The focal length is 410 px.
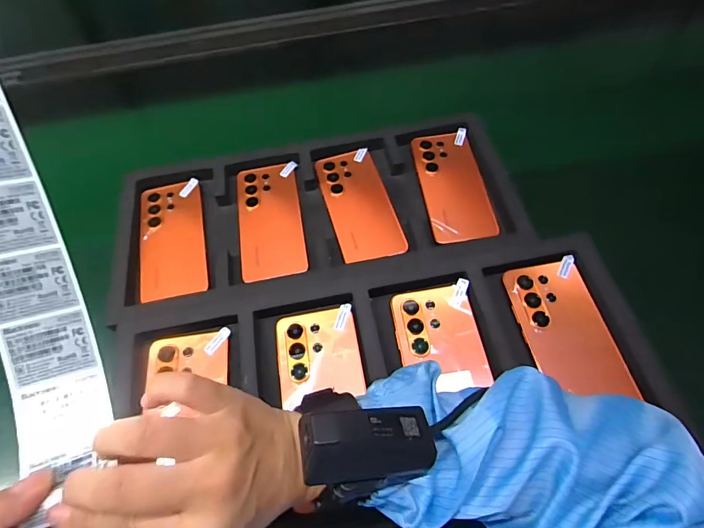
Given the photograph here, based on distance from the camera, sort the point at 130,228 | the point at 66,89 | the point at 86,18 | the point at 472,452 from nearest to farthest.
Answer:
the point at 472,452
the point at 130,228
the point at 66,89
the point at 86,18

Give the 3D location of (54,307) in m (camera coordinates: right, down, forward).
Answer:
(-0.169, 0.025, 0.231)

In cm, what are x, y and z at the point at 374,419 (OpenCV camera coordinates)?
(1.1, 8.1, 21.1)

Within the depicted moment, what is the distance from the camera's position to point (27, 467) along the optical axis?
0.21 metres

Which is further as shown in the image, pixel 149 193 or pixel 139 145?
pixel 139 145

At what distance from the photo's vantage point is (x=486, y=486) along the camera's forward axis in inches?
9.10

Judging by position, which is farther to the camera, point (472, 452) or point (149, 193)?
point (149, 193)

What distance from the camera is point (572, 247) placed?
426 mm

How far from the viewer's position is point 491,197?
507mm

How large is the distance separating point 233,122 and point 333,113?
10.26 inches

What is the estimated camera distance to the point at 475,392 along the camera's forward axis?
10.29 inches

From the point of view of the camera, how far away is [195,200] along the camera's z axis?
52.9cm

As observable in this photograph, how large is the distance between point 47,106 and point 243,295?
0.72 metres

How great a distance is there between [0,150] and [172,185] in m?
0.34

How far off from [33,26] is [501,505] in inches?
61.43

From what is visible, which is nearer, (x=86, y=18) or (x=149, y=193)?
(x=149, y=193)

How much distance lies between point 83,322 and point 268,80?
92.6cm

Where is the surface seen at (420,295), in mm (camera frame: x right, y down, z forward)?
(69, 32, 412)

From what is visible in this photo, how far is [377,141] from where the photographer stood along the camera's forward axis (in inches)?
21.77

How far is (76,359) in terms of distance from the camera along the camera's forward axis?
23.5 cm

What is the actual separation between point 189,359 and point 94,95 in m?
0.79

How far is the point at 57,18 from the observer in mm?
1133

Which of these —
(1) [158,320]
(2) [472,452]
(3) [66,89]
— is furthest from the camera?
(3) [66,89]
